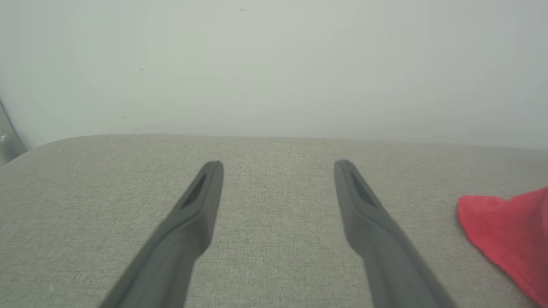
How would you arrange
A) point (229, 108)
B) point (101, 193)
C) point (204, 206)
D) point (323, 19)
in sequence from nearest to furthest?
point (204, 206), point (101, 193), point (323, 19), point (229, 108)

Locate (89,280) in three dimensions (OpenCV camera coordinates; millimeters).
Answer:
(-141, 97, 219)

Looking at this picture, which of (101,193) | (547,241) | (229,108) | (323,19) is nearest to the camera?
(547,241)

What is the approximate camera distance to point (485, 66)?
0.536 metres

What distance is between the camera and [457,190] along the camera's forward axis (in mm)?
313

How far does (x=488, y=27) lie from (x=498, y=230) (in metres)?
0.459

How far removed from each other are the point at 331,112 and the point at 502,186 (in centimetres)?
34.5

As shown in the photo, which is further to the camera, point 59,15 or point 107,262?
point 59,15

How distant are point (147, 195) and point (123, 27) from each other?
15.68 inches

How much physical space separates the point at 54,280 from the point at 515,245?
37.1 cm

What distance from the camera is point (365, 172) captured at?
0.345m

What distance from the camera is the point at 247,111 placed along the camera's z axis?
612 millimetres

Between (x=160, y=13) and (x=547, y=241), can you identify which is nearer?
(x=547, y=241)

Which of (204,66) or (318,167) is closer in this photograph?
(318,167)

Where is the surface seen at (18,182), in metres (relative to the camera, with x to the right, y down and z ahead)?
(-0.301, 0.033, 0.334)

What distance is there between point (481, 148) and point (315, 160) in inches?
10.74

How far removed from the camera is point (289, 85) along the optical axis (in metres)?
0.576

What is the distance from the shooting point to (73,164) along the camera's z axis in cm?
36.4

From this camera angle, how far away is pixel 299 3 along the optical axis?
498mm

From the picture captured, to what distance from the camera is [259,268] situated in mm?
226

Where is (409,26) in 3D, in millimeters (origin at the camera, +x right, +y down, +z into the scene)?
(255, -241, 505)

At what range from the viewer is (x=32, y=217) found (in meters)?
0.278

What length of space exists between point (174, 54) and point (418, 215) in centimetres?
51.4
